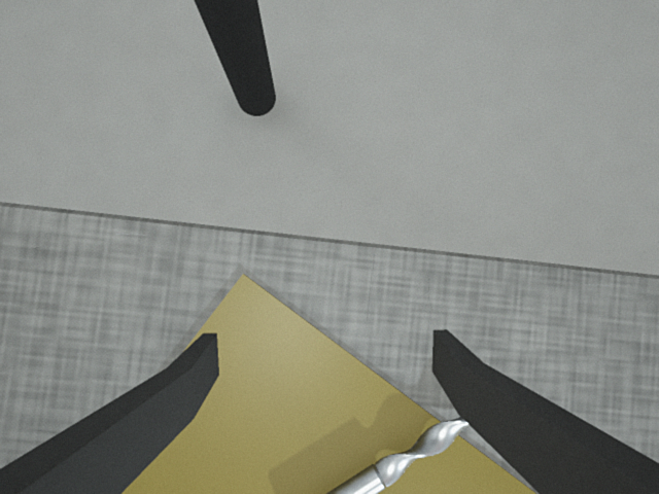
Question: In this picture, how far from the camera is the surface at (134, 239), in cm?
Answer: The surface at (134, 239) sits about 16.5 cm away.

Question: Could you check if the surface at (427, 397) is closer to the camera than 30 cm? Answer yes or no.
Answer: Yes.

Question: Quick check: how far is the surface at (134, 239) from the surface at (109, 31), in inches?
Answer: That's roughly 37.8 in.

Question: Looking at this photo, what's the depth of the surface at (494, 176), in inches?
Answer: The camera is 35.6 in from the surface at (494, 176).

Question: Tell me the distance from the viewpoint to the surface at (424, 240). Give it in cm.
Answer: I'd estimate 88.7 cm.

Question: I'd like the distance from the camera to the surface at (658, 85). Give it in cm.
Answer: It's about 94.1 cm away.

